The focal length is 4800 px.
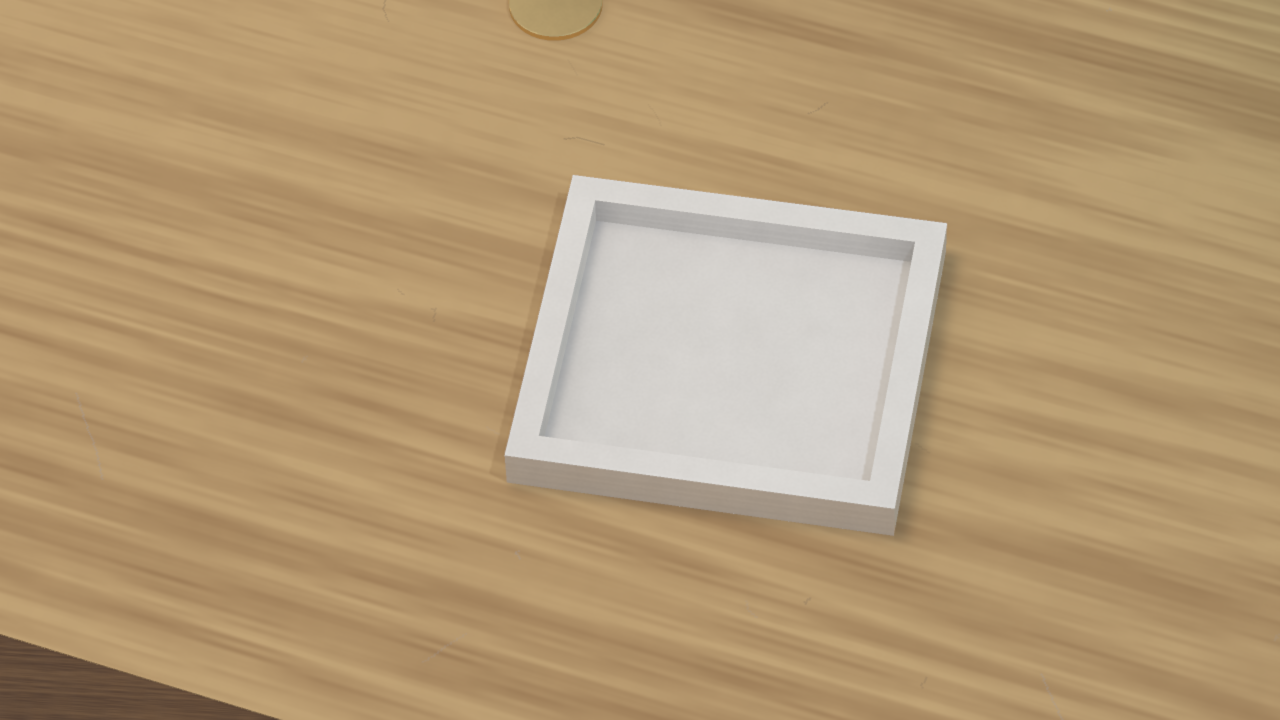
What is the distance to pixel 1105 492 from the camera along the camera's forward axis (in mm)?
1118

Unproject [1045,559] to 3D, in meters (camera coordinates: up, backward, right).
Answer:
(-0.046, -1.108, 0.094)

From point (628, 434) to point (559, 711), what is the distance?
3.00 inches

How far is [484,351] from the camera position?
1.147m

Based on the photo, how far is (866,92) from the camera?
1191 millimetres

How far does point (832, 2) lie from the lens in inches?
47.58

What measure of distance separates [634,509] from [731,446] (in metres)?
0.028

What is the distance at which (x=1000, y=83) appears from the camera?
119.2 cm

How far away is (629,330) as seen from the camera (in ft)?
3.758

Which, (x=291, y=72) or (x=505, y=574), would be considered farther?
(x=291, y=72)

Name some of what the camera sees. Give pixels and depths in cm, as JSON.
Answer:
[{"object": "tray", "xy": [729, 355], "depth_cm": 114.0}]

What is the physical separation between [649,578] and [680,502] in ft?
0.070

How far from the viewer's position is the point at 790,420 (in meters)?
1.129

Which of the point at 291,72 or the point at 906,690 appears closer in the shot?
the point at 906,690

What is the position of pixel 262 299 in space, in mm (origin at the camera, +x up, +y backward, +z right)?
(15, -1158, -91)

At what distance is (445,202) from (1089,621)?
19.5 cm

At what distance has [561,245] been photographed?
1.151 meters

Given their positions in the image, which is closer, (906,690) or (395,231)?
(906,690)
